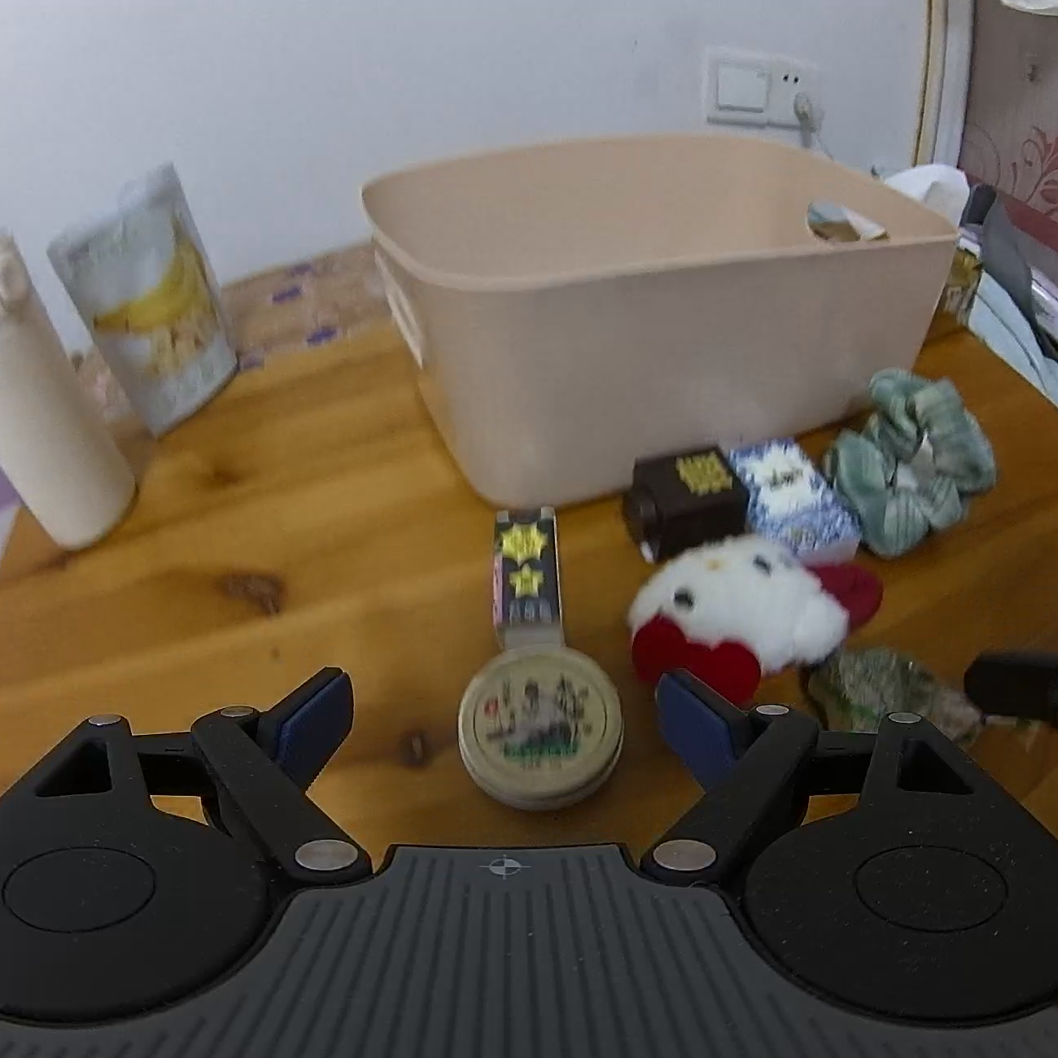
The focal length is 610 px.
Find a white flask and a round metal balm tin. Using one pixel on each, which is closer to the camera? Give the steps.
White flask: at (18, 427), depth ≈ 22.4 cm
Round metal balm tin: at (542, 710), depth ≈ 18.6 cm
Compare the depths: 18.6 < 22.4
Closer to the camera: round metal balm tin
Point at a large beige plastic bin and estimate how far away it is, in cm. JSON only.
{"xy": [596, 306], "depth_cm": 18.3}
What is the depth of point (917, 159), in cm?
60.8
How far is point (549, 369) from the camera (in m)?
0.199
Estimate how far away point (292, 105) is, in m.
0.419
